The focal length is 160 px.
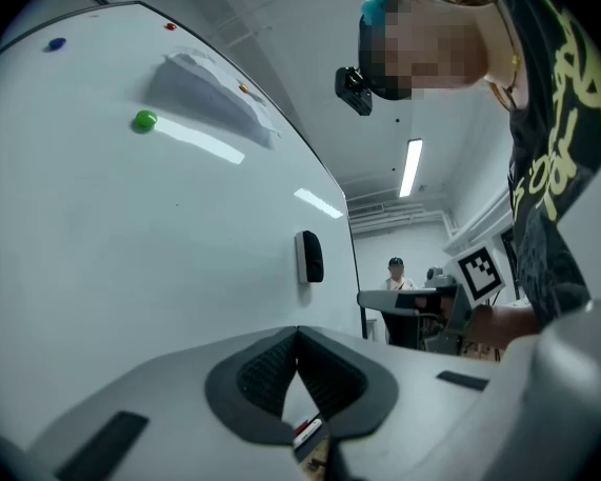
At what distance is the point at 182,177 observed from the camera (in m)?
0.162

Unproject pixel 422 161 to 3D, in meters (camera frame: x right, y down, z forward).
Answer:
(2.243, -1.470, 2.373)

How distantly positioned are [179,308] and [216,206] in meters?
0.135

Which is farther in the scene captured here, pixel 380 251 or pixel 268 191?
pixel 380 251

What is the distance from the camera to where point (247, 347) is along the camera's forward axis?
6.7 cm

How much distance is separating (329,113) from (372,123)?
66.8 cm

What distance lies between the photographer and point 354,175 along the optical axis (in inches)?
122.29

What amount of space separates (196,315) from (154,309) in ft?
0.147

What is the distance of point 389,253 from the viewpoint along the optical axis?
135.31 inches

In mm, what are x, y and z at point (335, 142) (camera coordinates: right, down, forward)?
(588, -1650, 2433)

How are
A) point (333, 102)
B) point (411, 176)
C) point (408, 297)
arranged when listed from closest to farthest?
point (408, 297) < point (333, 102) < point (411, 176)

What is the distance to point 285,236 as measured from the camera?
316 millimetres

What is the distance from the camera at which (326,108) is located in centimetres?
187.0

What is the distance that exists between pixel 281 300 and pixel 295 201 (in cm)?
23.2

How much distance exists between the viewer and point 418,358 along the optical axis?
0.052 m

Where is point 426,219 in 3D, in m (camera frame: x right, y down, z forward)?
(3.018, -0.529, 3.249)

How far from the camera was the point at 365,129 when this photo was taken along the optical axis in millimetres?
2138

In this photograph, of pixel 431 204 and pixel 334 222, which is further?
pixel 431 204

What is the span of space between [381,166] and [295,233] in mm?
3269

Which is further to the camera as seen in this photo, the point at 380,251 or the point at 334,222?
the point at 380,251

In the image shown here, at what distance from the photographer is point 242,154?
261mm

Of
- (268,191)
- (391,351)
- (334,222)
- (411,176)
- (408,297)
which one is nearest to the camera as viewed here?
(391,351)

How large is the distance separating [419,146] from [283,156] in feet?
8.597
